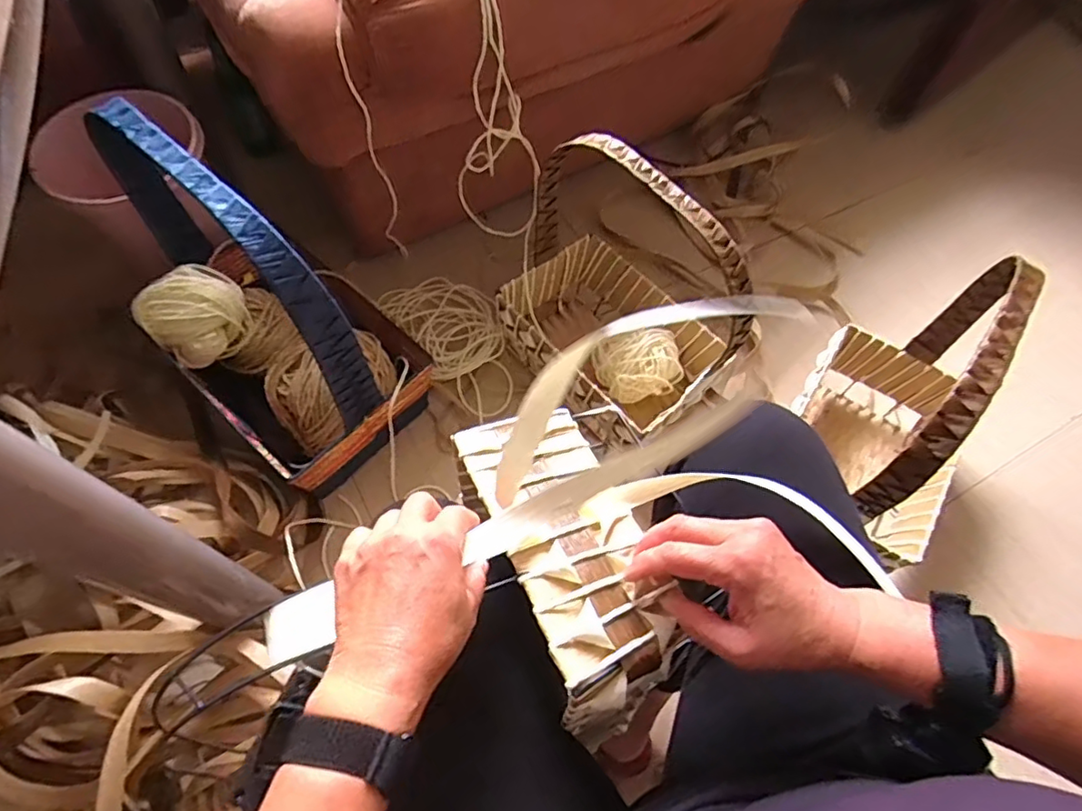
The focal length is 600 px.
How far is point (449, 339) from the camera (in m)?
1.049
